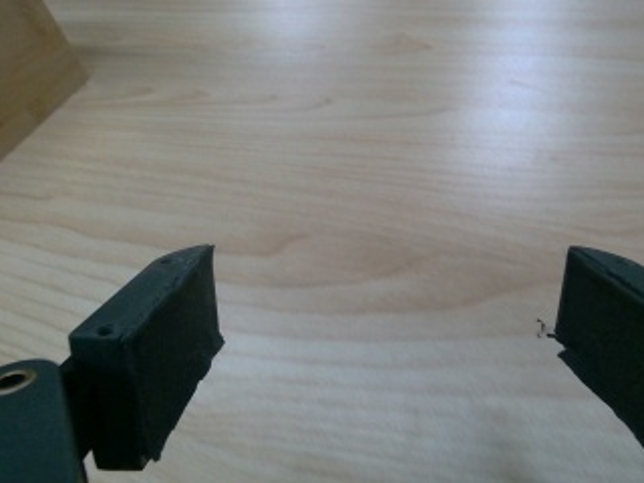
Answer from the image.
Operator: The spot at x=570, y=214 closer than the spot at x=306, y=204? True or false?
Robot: true
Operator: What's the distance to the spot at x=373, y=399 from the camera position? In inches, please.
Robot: around 5.5 inches
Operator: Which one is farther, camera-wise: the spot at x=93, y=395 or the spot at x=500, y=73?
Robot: the spot at x=500, y=73
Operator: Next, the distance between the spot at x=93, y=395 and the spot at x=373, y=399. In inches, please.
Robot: around 3.7 inches
